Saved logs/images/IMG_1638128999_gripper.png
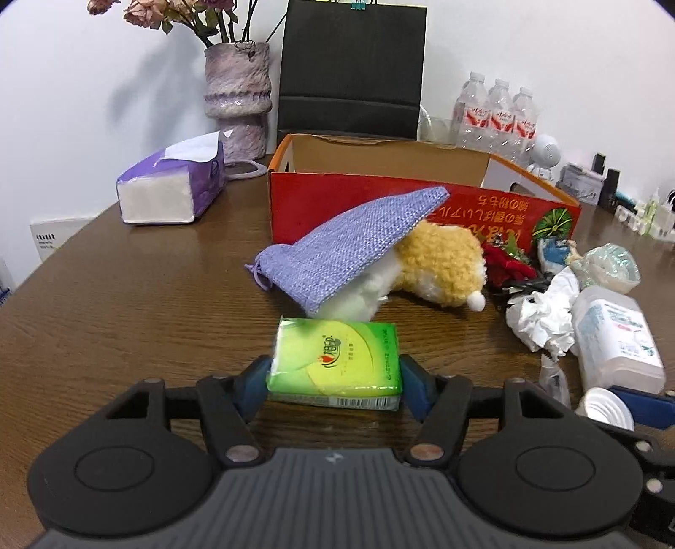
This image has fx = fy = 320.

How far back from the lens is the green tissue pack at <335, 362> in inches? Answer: I'd estimate 5.8 in.
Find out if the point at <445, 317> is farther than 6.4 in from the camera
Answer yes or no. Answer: Yes
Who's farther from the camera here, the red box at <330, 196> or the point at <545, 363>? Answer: The farther one is the red box at <330, 196>.
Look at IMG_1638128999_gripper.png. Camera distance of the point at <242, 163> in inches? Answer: Roughly 21.0 in from the viewpoint.
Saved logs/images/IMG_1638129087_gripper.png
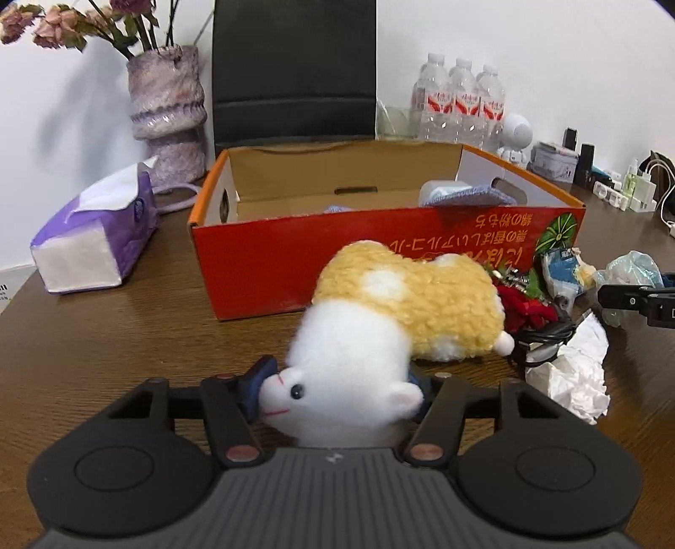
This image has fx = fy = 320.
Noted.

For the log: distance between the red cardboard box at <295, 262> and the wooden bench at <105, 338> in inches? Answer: The distance is about 6.2 in.
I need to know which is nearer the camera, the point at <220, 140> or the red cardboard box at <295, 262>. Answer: The red cardboard box at <295, 262> is in front.
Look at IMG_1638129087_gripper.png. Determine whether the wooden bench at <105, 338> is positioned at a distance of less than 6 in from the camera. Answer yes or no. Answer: No
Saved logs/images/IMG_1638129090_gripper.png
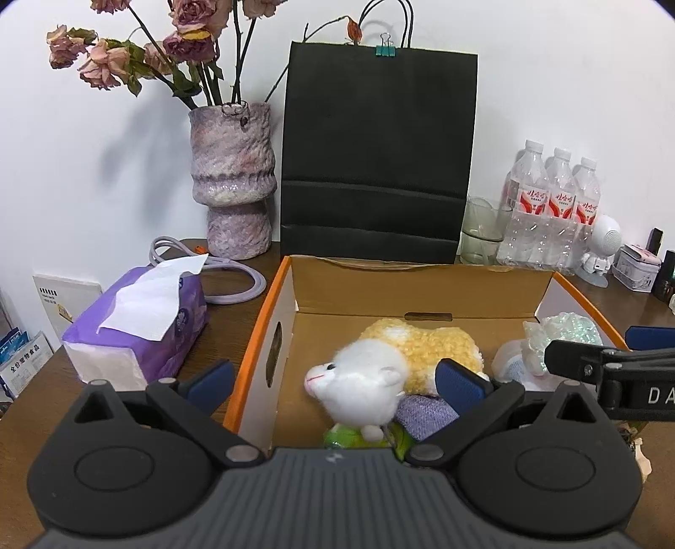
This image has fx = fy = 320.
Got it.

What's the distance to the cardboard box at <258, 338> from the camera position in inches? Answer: The camera is 8.3 in from the cardboard box at <258, 338>.
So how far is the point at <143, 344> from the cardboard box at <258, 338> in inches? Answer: That's roughly 3.8 in.
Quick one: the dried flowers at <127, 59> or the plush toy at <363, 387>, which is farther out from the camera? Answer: The dried flowers is deeper.
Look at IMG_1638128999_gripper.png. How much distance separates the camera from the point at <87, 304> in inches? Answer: Approximately 8.0 in.
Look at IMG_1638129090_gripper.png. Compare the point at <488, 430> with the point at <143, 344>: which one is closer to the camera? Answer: Pretty sure it's the point at <488, 430>.
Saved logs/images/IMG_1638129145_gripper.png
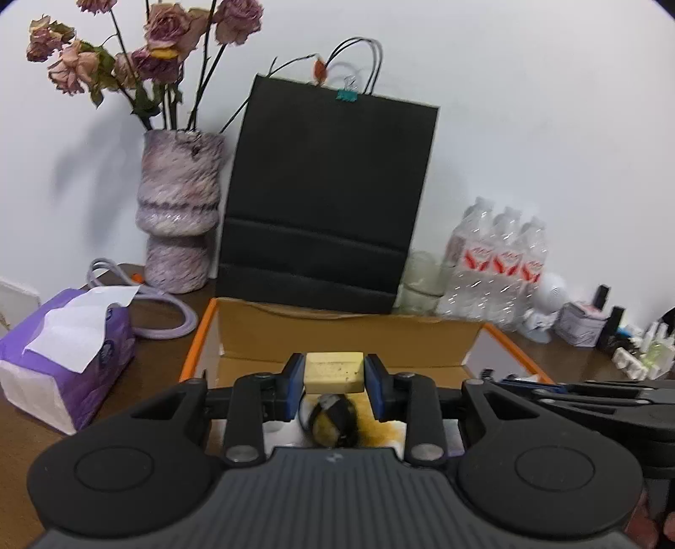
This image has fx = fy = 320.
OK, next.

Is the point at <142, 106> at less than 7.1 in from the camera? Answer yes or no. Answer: No
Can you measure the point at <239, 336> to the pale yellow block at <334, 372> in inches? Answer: Approximately 8.4 in.
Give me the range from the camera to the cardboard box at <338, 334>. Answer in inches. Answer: 13.2 in, roughly.
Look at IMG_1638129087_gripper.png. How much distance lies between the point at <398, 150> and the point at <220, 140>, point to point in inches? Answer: About 10.7 in.
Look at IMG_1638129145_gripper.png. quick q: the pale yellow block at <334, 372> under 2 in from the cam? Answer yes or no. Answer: No
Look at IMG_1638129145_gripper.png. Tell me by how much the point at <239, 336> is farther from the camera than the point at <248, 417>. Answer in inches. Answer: Looks like 9.7 in.
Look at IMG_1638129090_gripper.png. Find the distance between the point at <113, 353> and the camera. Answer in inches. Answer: Depth: 7.8 in.
